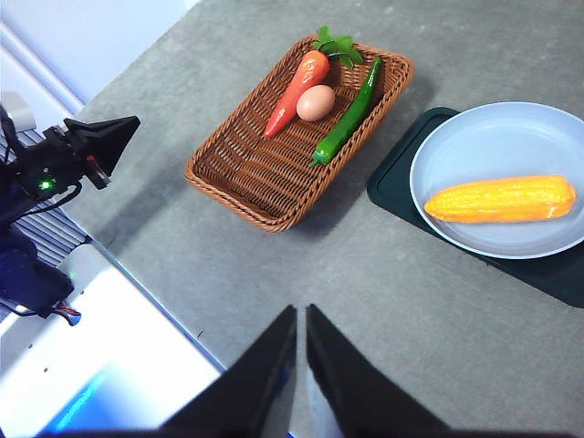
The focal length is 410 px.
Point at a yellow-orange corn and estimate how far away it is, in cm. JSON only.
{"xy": [501, 200], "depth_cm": 40.3}
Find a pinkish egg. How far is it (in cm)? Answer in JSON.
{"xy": [317, 102], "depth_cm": 55.0}
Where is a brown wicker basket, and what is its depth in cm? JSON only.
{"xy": [247, 187], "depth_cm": 55.7}
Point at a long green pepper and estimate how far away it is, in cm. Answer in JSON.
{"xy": [346, 123], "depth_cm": 52.3}
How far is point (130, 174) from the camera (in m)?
0.66
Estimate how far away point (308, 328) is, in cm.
10.2
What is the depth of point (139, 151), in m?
0.68
